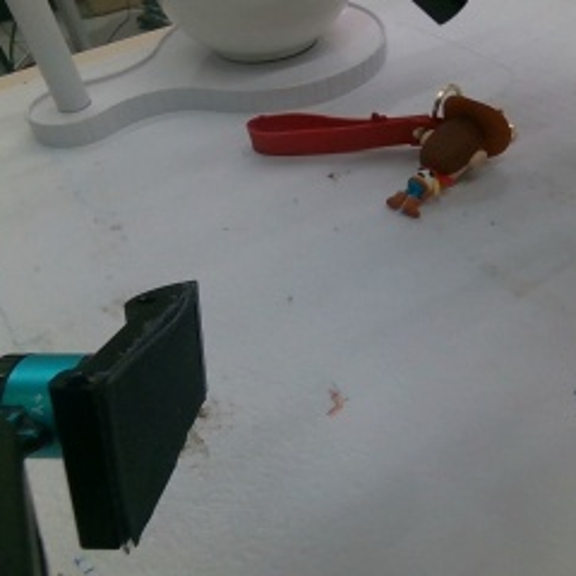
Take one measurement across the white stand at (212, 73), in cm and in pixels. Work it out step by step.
True size: about 23.9 cm
Endpoints: (32, 105), (384, 43)
Apparent size = sqrt((384 - 32)^2 + (105 - 43)^2) = 357 px
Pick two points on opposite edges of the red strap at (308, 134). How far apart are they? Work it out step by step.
True size: about 9.0 cm
Endpoints: (250, 134), (414, 134)
Apparent size = 414 - 250 = 164 px
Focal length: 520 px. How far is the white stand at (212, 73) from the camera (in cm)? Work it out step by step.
Depth = focal length * true size / apparent size = 520 * 23.9 / 357 = 34.8 cm
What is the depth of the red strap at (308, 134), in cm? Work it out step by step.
Depth = focal length * true size / apparent size = 520 * 9.0 / 164 = 28.5 cm
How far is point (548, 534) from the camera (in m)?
0.155
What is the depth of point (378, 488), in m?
0.167
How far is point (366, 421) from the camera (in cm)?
18.4
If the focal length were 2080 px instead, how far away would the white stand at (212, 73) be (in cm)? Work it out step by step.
Depth = focal length * true size / apparent size = 2080 * 23.9 / 357 = 139.2 cm
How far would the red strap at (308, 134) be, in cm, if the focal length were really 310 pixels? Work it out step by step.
Depth = focal length * true size / apparent size = 310 * 9.0 / 164 = 17.0 cm
